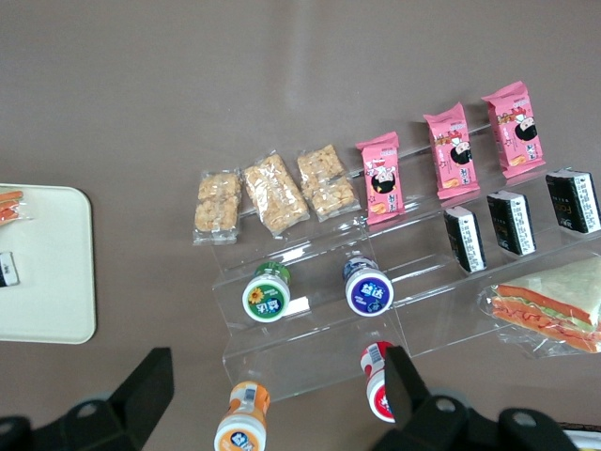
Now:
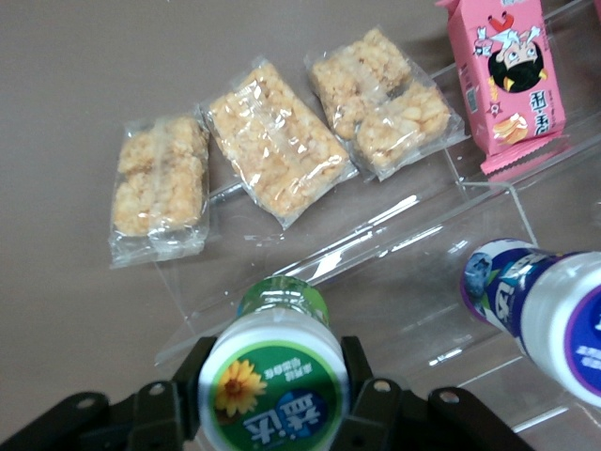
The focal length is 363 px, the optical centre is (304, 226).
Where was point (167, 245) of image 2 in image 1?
[220, 237]
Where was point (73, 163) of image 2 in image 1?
[171, 186]
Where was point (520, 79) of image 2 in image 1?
[384, 188]
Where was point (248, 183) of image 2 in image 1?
[259, 212]
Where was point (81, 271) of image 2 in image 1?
[169, 240]
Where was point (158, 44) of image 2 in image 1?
[221, 132]
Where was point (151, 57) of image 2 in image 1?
[217, 138]
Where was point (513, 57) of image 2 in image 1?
[382, 178]
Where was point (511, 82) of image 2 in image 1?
[380, 188]
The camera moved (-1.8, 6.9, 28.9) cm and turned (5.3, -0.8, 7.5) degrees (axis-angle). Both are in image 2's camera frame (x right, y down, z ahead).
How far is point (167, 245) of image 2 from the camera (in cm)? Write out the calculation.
Match in image 1: (220, 237)
Lens distortion: small
With the camera's turn undone = (220, 237) rotated by (-5.3, 0.8, -7.5) degrees = (229, 281)
Parallax in x = 229 - 167 = 62 px
Pixels from centre = 229 - 304 = -75 px
Depth = (focal length · move right - pixels from centre · move ahead) / parallax = (363 · (-1.8) - (-75) · 28.9) / 62 = (-653.4 - (-2167.5)) / 62 = 1514.1 / 62 = 24.4 cm
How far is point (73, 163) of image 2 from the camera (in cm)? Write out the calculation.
Match in image 1: (171, 186)
Lens distortion: small
With the camera's turn undone = (171, 186) rotated by (-5.3, 0.8, -7.5) degrees = (175, 237)
Parallax in x = 175 - 73 = 102 px
Pixels from centre = 175 - 304 = -129 px
Depth = (focal length · move right - pixels from centre · move ahead) / parallax = (363 · (-1.8) - (-129) · 28.9) / 102 = (-653.4 - (-3728.1)) / 102 = 3074.7 / 102 = 30.1 cm
